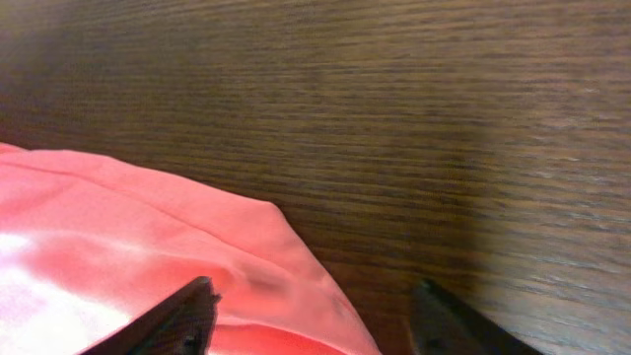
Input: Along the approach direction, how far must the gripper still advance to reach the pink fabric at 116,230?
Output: about 3.0 cm
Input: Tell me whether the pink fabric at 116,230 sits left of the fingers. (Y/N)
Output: Y
